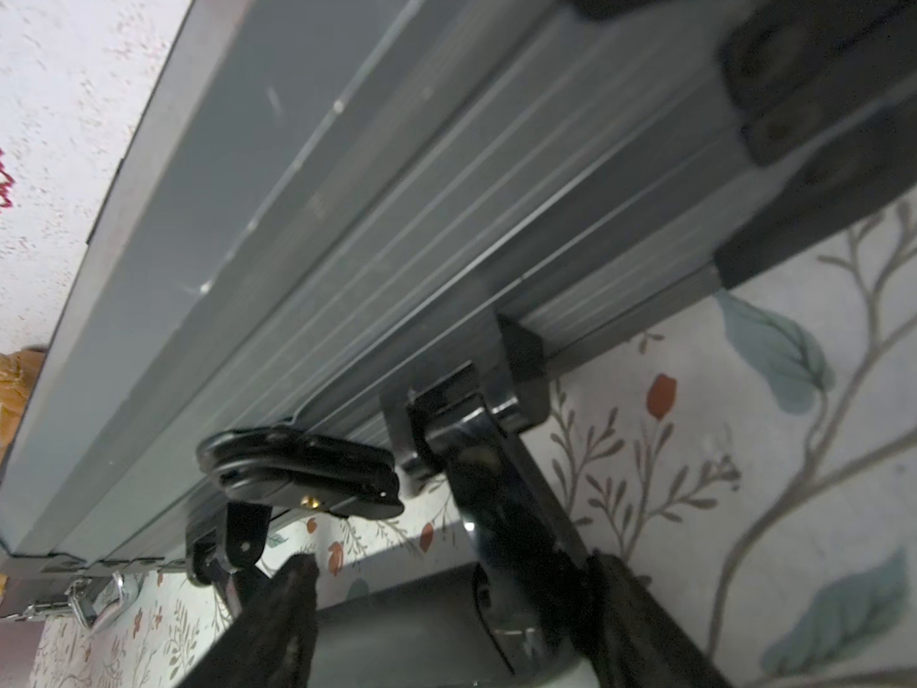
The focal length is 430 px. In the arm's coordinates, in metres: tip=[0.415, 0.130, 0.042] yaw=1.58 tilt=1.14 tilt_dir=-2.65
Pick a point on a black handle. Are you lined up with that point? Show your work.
Black handle: pixel (427, 634)
Going straight down, the gripper lands at: (466, 582)
Offset right in the picture ≈ -0.014 m
Offset up in the picture ≈ -0.011 m
Picture right, in the arm's axes = (cos(yaw), sin(yaw)) = (cos(1.58), sin(1.58)) = (-0.009, 1.000)
Picture up, in the arm's axes = (-sin(yaw), cos(yaw)) = (-1.000, -0.009)
Move = offset right × picture right + offset up × picture up = -0.014 × (-0.009, 1.000) + (-0.011) × (-1.000, -0.009) = (0.011, -0.014) m
Goal = tip + move = (0.415, 0.130) + (0.011, -0.014) = (0.426, 0.116) m
Distance to move = √(0.011² + (-0.014)²) = 0.018 m
Lined up (within 0.02 m)? 0.018 < 0.02, so yes
